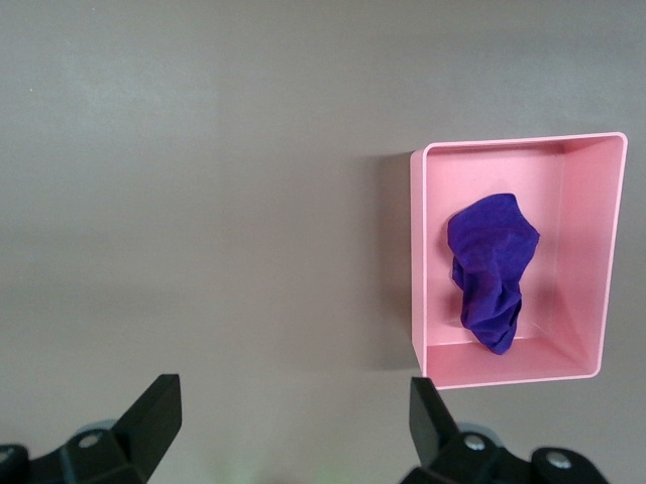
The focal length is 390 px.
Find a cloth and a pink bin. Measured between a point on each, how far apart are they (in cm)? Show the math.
Cloth: at (491, 273), depth ≈ 52.3 cm
Pink bin: at (418, 263), depth ≈ 52.0 cm
Offset in the image plane ≈ 10.0 cm
Depth offset = 52.3 − 52.0 = 0.3 cm
Total distance = √(offset in the image plane² + depth offset²) = √(10.0² + 0.3²) = 10.0 cm
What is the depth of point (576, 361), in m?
0.550
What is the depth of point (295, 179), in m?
0.546
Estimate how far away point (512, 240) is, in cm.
55.0
